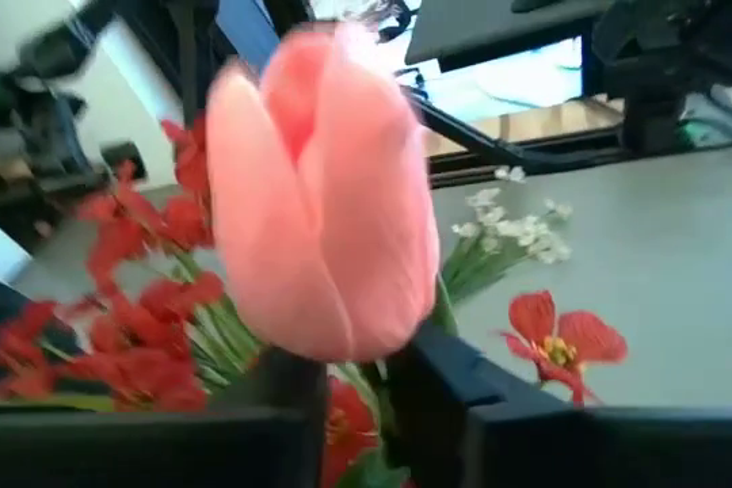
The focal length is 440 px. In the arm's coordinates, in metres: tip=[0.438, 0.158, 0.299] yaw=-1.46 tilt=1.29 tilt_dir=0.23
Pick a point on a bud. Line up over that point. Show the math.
Bud: at (320, 217)
Spot straight below the gripper: (363, 318)
Error right in the image ≈ 0.005 m (measured parallel to the ground, though from here the point appears left of the landing spot)
Error up in the image ≈ -0.013 m (measured parallel to the ground, though from here the point appears above the landing spot)
Image right, in the arm's axes = (cos(yaw), sin(yaw)) = (cos(-1.46), sin(-1.46)) = (0.111, -0.994)
Image up, in the arm's axes = (-sin(yaw), cos(yaw)) = (0.994, 0.111)
Move = error right × image right + error up × image up = 0.005 × (0.111, -0.994) + (-0.013) × (0.994, 0.111) = (-0.012, -0.006) m
Goal = tip + move = (0.438, 0.158) + (-0.012, -0.006) = (0.426, 0.152) m
Length of the move = √((-0.012)² + (-0.006)²) = 0.013 m
Lined up before moving (within 0.02 m)? 0.013 < 0.02, so yes
